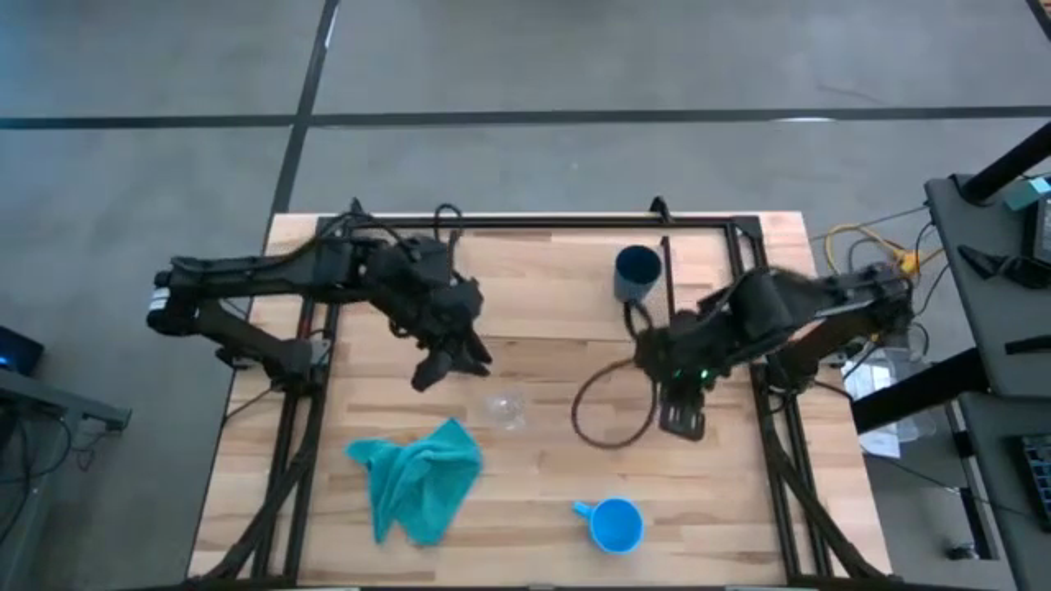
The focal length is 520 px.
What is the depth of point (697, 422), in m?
0.642
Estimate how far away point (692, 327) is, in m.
0.565
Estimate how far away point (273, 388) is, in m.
0.929
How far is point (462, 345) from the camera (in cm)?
68.1
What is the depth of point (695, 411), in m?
0.650
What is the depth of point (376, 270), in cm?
62.2
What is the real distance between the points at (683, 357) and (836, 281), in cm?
19.6
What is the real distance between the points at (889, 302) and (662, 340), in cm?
27.4
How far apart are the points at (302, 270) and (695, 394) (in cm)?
51.0
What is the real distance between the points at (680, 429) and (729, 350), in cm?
13.2
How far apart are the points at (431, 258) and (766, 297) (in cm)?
36.7
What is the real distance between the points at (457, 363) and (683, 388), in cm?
30.3
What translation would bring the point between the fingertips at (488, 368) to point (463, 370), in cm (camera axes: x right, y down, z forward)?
-3.2, -0.1, -2.4
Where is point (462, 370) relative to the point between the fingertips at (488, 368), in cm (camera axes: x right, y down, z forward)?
-3.4, -0.1, -2.5
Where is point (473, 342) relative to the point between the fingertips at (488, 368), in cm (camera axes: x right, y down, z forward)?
-2.0, -3.8, -0.9
